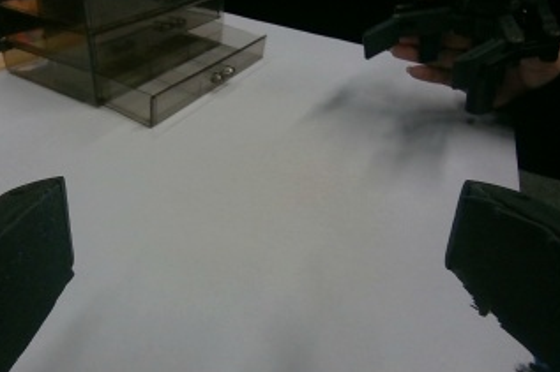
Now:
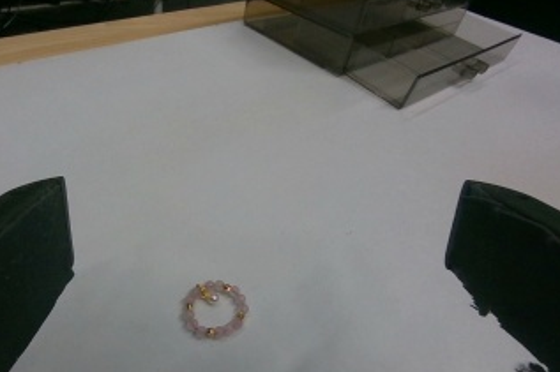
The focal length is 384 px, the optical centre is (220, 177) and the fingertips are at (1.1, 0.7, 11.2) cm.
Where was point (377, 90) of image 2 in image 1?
[132, 114]
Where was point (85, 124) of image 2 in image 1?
out of view
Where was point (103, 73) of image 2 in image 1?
out of view
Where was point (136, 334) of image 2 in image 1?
out of view
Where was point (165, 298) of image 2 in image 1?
out of view
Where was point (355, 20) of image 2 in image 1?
[89, 57]
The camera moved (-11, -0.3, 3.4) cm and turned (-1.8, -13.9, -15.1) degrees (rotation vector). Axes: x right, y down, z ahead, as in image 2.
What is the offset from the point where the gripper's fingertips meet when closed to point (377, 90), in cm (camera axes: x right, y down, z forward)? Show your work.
In image 1: (132, 114)
Lens distortion: small
Corrected for the turn = (132, 114) rotated by (1.8, 13.9, 15.1) degrees = (246, 95)
Shift in x = 246 − 377 = -131 px
Pixels from centre = 246 − 220 = 26 px
Depth = (focal length × move right − pixels from centre × move ahead) ÷ shift = (384 × (-11) − 26 × 3.4) ÷ (-131) = (-4224 − 88.4) ÷ (-131) = -4312.4 ÷ (-131) = 32.9 cm
Right of the camera = (x − centre x) × depth ÷ focal length = (377 − 220) × 32.9 ÷ 384 = 13.5 cm
Down from the camera = (y − centre y) × depth ÷ focal length = (90 − 177) × 32.9 ÷ 384 = -7.5 cm
From the fingertips = (right, down, depth) − fingertips = (13.5, -7.5, 32.9) − (1.1, 0.7, 11.2) = (12.4, -8.2, 21.7) cm
Between the fingers? no
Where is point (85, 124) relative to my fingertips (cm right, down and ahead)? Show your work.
In image 1: out of view, so can't triangulate
Depth by eye ≈ 24.5 cm
Right of the camera = (x − centre x) × depth ÷ focal length = (85 − 220) × 24.5 ÷ 384 = -8.6 cm
Down from the camera = (y − centre y) × depth ÷ focal length = (124 − 177) × 24.5 ÷ 384 = -3.4 cm
From the fingertips = (right, down, depth) − fingertips = (-8.6, -3.4, 24.5) − (1.1, 0.7, 11.2) = (-9.7, -4.1, 13.3) cm
Between the fingers? no
